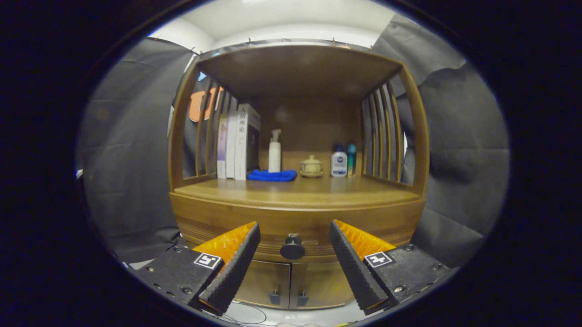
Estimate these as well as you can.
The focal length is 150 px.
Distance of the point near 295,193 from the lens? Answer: roughly 302 millimeters
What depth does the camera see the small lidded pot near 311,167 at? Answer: roughly 500 millimeters
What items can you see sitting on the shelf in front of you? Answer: Books, bottles, a blue cloth and a small lidded pot.
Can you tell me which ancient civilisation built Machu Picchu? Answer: Machu Picchu was built by the Inca in the 15th century.
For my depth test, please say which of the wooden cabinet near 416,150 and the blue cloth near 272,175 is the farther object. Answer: the blue cloth
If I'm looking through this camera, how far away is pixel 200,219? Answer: roughly 229 millimeters
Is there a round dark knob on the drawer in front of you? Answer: Yes, in the middle of the drawer.
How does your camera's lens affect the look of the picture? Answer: It gives a wide fisheye view, with curved edges and black corners around a rounded image.
